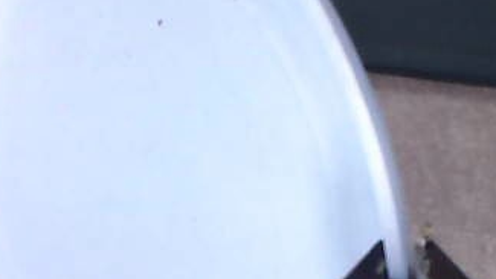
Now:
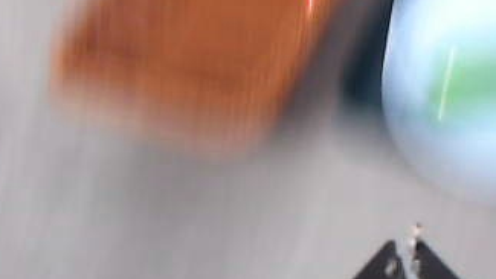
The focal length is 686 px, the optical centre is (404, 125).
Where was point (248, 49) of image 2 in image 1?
out of view
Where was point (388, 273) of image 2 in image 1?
on the gripper
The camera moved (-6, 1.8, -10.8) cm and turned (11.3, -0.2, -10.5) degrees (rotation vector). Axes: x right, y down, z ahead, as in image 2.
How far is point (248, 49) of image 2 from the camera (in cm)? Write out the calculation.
Same point in image 1: out of view, so can't triangulate
Estimated depth: about 53.1 cm
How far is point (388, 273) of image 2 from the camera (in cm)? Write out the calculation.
Same point in image 1: it moves with the camera, so can't triangulate
Estimated depth: about 11.2 cm
